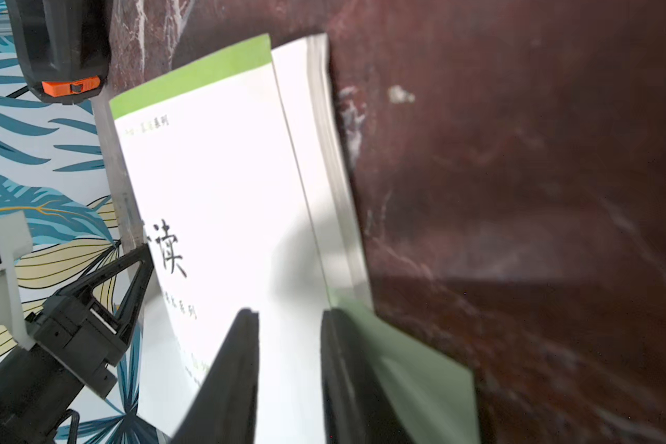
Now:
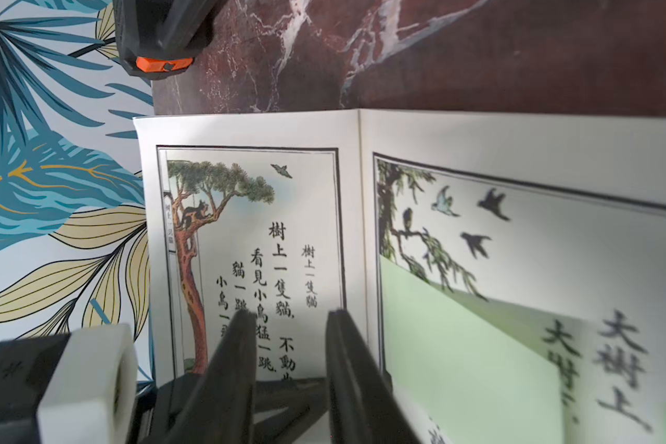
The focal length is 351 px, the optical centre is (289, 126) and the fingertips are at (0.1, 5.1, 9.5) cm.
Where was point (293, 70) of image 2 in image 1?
[148, 67]
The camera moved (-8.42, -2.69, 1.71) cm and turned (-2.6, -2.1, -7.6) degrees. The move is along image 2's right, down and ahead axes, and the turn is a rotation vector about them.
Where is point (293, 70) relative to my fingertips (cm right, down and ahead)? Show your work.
Same point in image 1: (148, 67)
Lens distortion: small
Corrected for the turn = (148, 67) rotated by (2.6, 2.1, 7.6) degrees = (171, 34)
Disparity in x = 171 - 293 = -122 px
Pixels from centre = 171 - 289 = -118 px
Depth = (focal length · move right - pixels from centre · move ahead) / disparity = (351 · (-8.42) - (-118) · 1.71) / (-122) = (-2955.42 - (-201.78)) / (-122) = -2753.64 / (-122) = 22.6 cm
Right of the camera ≈ 0.3 cm
Down from the camera ≈ -3.4 cm
From the fingertips = (right, down, depth) - fingertips = (0.3, -3.4, 22.6) - (0.1, 5.1, 9.5) = (0.2, -8.5, 13.1) cm
Between the fingers? no
